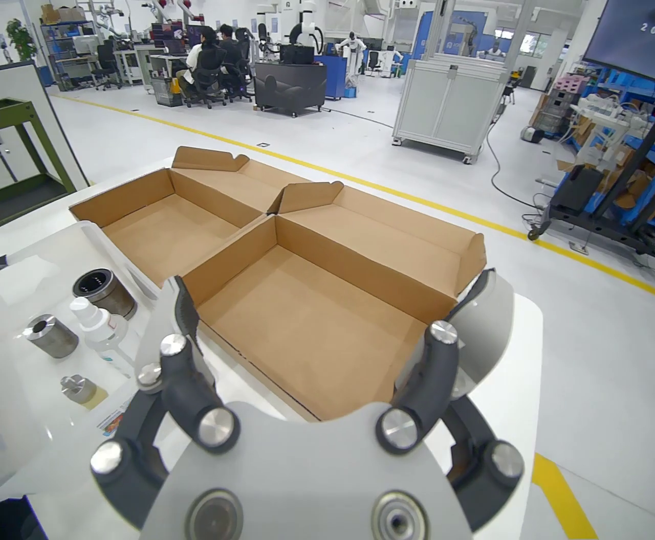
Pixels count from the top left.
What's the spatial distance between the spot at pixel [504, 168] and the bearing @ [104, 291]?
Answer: 350.4 centimeters
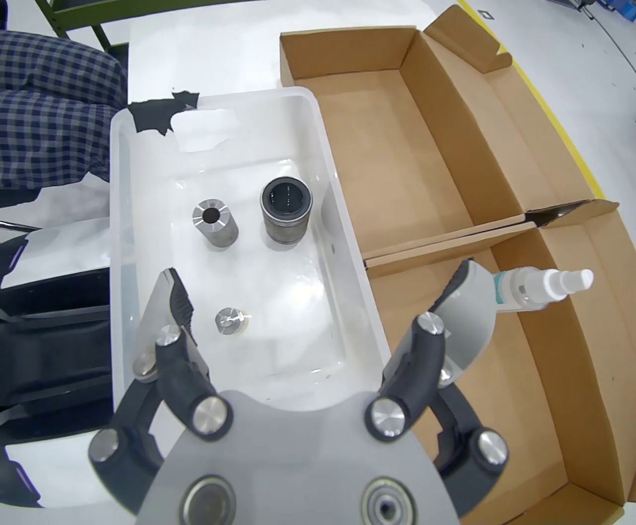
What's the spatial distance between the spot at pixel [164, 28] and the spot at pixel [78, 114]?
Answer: 22.2 centimeters
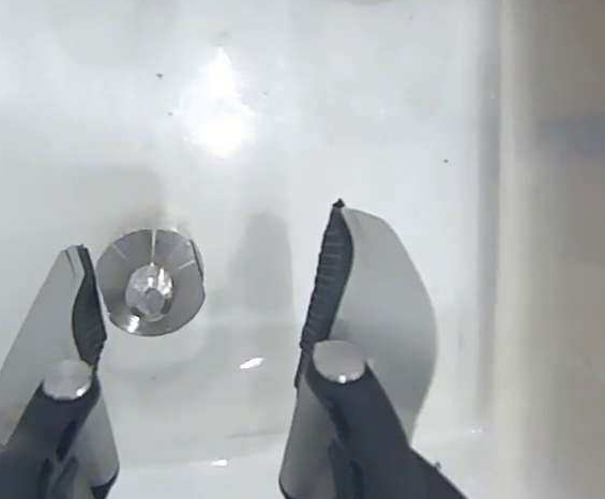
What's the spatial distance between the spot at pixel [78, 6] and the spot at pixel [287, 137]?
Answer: 7.1 centimeters
